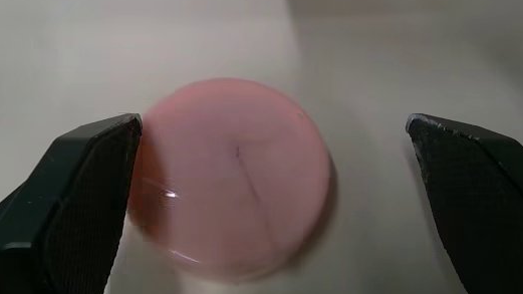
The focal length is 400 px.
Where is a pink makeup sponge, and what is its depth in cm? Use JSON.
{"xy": [231, 178], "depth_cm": 9.7}
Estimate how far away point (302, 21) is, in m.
0.158
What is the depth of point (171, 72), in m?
0.138
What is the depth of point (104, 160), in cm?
7.5
